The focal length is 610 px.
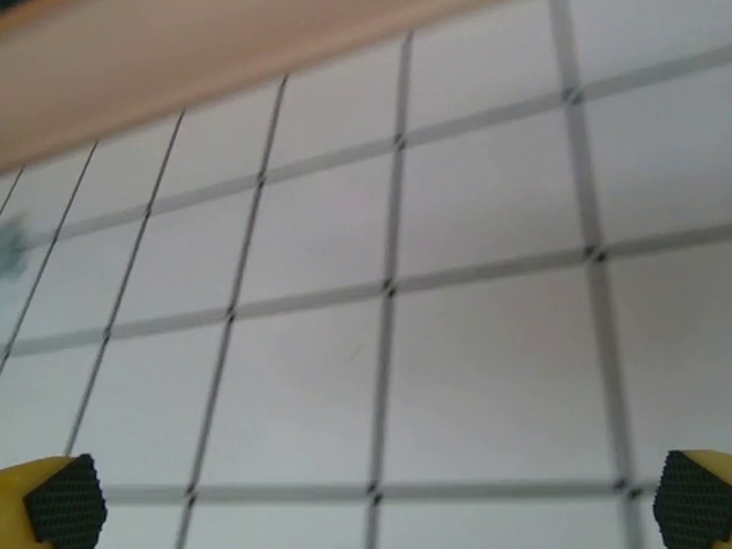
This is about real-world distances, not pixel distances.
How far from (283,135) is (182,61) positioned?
0.137 meters

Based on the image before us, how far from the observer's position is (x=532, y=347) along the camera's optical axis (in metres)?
0.258

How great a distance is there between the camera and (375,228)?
1.091ft

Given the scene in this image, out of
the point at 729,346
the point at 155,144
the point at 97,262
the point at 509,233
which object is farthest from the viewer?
the point at 155,144

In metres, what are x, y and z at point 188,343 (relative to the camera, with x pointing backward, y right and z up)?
(-0.351, -0.103, -0.040)

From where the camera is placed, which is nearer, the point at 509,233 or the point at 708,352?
the point at 708,352

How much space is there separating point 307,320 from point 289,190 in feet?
0.327

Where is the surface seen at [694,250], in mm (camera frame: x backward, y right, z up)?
(-248, 136, 10)

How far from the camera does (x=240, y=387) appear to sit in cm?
31.8

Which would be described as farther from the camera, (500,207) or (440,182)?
(440,182)

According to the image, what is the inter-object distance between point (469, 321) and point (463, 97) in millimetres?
148

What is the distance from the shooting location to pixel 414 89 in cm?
37.7

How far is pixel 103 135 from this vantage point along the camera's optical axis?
1.746 feet

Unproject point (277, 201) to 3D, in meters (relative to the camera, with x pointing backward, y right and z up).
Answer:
(-0.381, -0.056, 0.046)

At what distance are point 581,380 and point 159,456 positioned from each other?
0.709 feet

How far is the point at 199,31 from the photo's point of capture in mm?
456

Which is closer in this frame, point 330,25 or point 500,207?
point 500,207

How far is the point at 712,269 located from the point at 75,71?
49.5 centimetres

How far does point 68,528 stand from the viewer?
87mm

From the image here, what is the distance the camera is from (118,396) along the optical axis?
35.5 centimetres

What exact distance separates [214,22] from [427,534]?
1.262 ft

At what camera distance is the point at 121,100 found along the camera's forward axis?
1.712ft

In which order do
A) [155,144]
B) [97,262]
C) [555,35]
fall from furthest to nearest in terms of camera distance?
1. [155,144]
2. [97,262]
3. [555,35]
